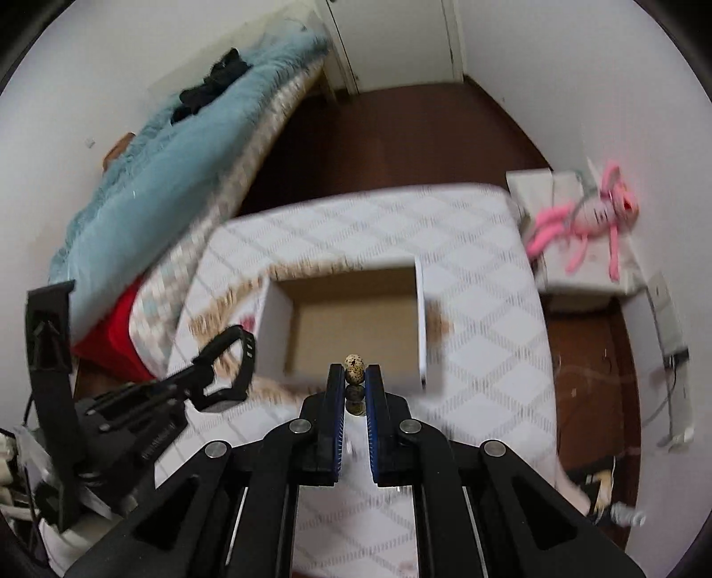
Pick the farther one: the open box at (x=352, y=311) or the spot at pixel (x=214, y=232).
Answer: the spot at pixel (x=214, y=232)
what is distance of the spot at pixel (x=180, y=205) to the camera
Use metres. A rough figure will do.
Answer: 0.48 metres
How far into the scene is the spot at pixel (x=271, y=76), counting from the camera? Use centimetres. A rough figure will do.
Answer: 83 centimetres
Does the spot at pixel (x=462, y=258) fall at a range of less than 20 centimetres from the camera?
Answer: no
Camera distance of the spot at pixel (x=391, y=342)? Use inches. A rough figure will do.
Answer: 12 inches
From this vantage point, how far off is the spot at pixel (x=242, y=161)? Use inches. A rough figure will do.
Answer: 26 inches
